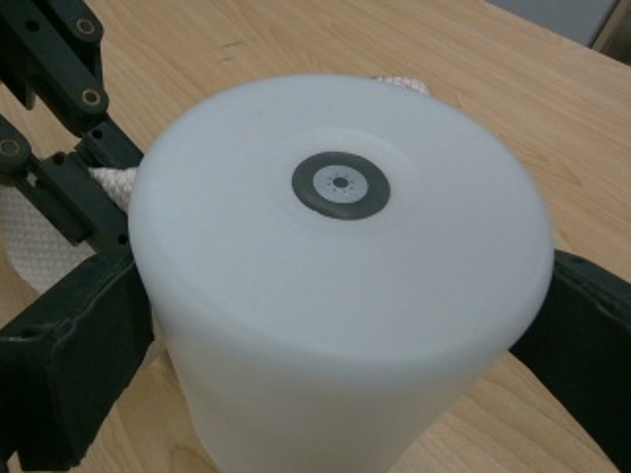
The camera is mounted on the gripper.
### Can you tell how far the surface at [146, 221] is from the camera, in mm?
About 68 millimeters from the camera.

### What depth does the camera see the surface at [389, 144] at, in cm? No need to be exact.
The surface at [389, 144] sits about 9 centimeters away.

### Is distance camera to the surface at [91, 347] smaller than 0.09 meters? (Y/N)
Y

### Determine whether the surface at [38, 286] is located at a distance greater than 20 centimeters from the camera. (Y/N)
N

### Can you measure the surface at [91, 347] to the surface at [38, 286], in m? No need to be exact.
It's about 0.09 meters.

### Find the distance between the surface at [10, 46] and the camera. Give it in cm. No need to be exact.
The depth is 12 centimeters.

